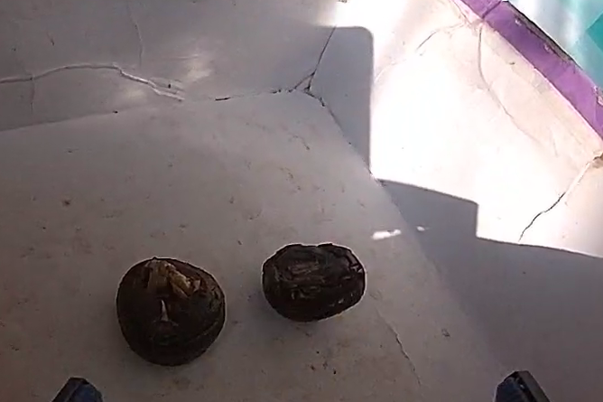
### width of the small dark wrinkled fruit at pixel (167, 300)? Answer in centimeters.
3.9cm.

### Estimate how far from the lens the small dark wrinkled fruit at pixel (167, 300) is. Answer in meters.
0.187m.

